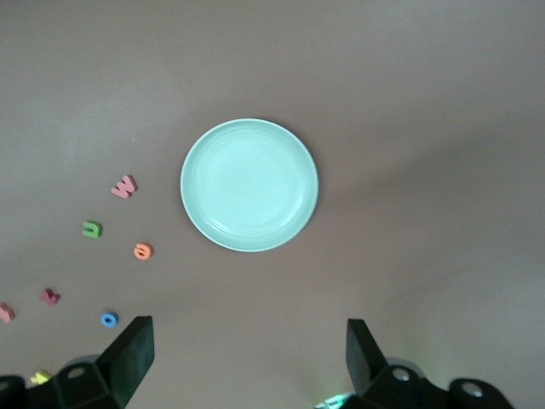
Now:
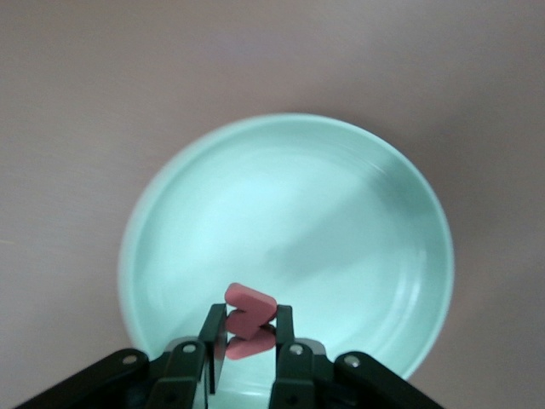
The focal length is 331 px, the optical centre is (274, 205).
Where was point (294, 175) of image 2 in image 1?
[260, 142]
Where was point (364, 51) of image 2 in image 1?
[304, 96]
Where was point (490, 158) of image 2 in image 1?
[349, 158]
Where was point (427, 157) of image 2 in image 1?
[321, 149]
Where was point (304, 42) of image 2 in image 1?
[279, 86]
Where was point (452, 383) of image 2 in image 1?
[309, 255]
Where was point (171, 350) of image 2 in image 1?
on the gripper
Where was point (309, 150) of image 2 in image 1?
[269, 133]
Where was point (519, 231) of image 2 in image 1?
[355, 194]
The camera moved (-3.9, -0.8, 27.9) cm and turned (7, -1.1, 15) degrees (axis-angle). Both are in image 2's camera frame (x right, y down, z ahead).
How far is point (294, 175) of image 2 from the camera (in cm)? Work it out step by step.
Same point in image 1: (260, 142)
Lens distortion: small
With the camera's turn undone = (260, 142) rotated by (-7, 1.1, -15) degrees = (256, 188)
Disparity in x = 256 - 294 = -38 px
Pixels from centre = 256 - 274 = -18 px
Depth = (focal length * move right - pixels from centre * move ahead) / disparity = (331 * (-3.9) - (-18) * 27.9) / (-38) = (-1290.9 - (-502.2)) / (-38) = -788.7 / (-38) = 20.8 cm
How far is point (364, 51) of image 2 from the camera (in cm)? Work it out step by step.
Same point in image 1: (304, 96)
Lens distortion: small
With the camera's turn undone = (304, 96) rotated by (-7, 1.1, -15) degrees = (286, 134)
Disparity in y = 134 - 51 = 83 px
Pixels from centre = 134 - 205 = -71 px
Depth = (focal length * move down - pixels from centre * move ahead) / disparity = (331 * (-0.8) - (-71) * 27.9) / 83 = (-264.8 - (-1980.9)) / 83 = 1716.1 / 83 = 20.7 cm
